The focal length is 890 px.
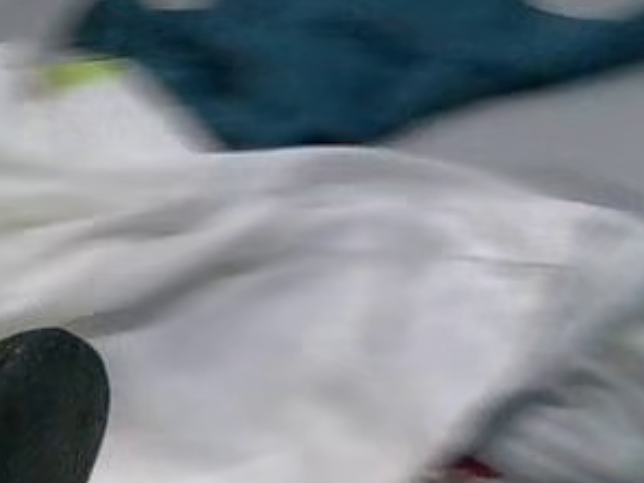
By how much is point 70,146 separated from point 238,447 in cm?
14.8

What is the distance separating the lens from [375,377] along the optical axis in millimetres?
225

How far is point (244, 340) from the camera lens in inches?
9.15

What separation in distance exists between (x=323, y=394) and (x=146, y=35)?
14.55 inches

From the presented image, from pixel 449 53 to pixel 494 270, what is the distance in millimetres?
289

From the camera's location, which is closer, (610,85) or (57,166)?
(57,166)

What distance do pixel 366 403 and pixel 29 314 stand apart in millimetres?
89

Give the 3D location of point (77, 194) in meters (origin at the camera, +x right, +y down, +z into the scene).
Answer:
(-0.076, -0.014, 0.275)

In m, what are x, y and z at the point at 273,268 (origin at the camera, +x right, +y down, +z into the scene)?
(-0.014, 0.008, 0.243)

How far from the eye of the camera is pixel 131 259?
23.7cm

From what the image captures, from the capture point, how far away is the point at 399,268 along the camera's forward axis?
0.813 ft

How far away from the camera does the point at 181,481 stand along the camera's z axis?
20.5cm

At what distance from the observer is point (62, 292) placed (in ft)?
0.751

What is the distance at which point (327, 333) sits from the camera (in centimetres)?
23.3

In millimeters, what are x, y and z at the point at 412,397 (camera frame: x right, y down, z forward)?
(23, 40, 222)

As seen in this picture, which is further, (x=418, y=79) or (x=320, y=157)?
(x=418, y=79)

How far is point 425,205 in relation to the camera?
26.6 centimetres

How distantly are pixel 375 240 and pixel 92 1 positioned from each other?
0.397 m

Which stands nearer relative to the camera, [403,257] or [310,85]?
[403,257]

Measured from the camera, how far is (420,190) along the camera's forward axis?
270mm

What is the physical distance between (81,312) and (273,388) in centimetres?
5.3
